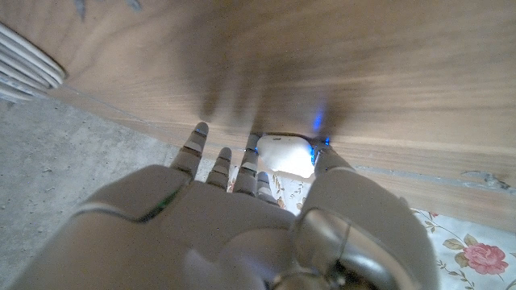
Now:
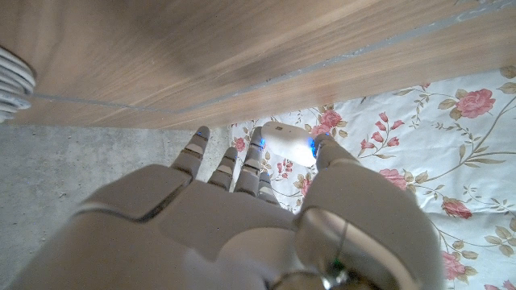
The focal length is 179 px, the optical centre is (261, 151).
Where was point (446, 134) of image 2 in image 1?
[448, 278]
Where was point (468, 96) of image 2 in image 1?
[478, 247]
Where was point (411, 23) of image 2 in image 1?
[416, 170]
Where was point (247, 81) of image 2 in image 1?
hidden
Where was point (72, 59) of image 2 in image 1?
[99, 78]
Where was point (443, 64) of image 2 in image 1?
[452, 207]
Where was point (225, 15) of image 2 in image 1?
[235, 102]
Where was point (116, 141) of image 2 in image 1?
[123, 140]
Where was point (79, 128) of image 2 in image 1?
[97, 117]
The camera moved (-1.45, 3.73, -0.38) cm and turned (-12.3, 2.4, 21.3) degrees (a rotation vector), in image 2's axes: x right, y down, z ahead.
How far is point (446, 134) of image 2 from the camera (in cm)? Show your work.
Match in image 1: (448, 278)
Lens distortion: small, but non-square pixels can throw off triangulation
Depth by eye ≈ 36.4 cm
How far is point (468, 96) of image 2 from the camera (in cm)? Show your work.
Match in image 1: (478, 247)
Lens distortion: small, but non-square pixels can throw off triangulation
Depth by eye ≈ 34.0 cm
